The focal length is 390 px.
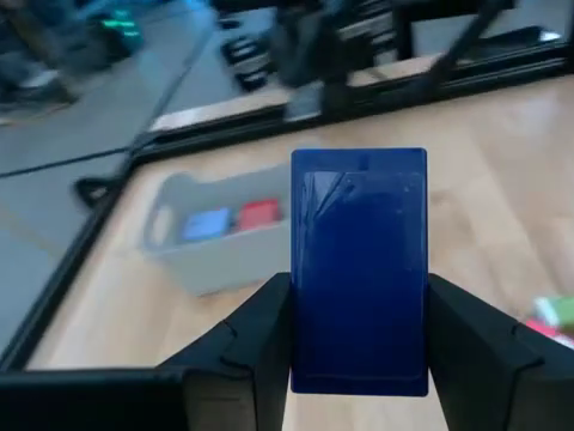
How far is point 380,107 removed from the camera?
1.962ft

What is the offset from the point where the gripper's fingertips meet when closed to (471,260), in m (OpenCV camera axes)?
(0.163, 0.024, 0.257)

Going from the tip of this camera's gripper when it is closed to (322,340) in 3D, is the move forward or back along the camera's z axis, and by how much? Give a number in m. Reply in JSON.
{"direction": "back", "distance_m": 0.018}

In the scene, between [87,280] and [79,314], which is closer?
[79,314]

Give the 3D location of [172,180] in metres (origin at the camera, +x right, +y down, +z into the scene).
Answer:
(-0.135, -0.042, 0.474)

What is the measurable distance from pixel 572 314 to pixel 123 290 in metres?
0.46

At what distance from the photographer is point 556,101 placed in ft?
1.65

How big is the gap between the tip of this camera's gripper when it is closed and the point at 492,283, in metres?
0.29

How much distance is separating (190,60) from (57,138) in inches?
54.64

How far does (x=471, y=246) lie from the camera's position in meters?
0.38

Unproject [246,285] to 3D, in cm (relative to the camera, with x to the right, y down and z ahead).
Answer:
(-4.3, 7.6, 42.7)

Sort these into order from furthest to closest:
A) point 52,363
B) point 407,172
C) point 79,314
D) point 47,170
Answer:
point 47,170 > point 79,314 > point 52,363 > point 407,172

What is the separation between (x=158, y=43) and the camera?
4.34m

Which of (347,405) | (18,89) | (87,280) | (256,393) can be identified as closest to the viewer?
(256,393)

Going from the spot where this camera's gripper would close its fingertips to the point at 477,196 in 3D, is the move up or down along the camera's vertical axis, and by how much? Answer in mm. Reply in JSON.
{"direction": "up", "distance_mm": 41}

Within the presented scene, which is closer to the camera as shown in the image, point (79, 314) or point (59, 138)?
point (79, 314)

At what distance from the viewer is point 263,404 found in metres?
0.07

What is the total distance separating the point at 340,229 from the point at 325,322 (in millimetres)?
22

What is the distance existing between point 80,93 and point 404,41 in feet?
12.75

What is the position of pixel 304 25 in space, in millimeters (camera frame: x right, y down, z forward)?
(16, -171, 348)

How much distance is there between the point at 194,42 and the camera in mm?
4086

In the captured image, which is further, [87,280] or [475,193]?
[87,280]

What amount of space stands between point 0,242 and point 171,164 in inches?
85.92

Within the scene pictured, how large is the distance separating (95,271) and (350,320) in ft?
1.65

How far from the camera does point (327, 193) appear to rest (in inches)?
3.58

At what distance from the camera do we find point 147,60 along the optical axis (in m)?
4.03

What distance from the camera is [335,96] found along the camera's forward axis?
0.62m
